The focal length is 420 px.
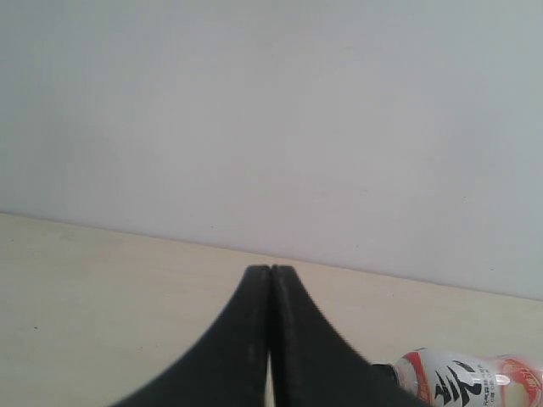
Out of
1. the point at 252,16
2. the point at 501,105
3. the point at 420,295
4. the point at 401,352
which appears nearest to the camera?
the point at 401,352

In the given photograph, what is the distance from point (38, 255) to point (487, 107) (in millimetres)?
689

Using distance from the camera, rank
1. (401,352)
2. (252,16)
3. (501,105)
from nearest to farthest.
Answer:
(401,352)
(252,16)
(501,105)

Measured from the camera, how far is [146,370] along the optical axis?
0.425 m

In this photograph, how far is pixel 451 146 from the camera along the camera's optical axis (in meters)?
0.657

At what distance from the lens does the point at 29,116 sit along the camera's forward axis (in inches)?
25.26

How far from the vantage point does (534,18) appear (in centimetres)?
58.7

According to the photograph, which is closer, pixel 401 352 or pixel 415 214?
pixel 401 352

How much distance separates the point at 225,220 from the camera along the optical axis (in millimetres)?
704

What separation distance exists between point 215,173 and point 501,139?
1.471 ft

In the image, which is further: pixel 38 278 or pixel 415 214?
pixel 415 214

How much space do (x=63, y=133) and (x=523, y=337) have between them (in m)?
0.758

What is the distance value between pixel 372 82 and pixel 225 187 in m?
0.282

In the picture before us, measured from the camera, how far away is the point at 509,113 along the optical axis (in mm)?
638

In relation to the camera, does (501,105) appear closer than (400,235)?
Yes

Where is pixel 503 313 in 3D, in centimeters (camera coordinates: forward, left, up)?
(68.5, -37.9, -20.9)

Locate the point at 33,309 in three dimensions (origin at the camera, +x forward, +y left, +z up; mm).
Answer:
(484, 271, -143)

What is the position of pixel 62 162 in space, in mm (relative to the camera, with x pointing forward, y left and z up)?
(668, 329, 35)

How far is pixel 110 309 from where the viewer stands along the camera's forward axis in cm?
50.5

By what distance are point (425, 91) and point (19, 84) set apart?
0.603m

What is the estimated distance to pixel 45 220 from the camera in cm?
69.7

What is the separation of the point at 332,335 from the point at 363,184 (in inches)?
24.26

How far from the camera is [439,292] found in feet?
2.342
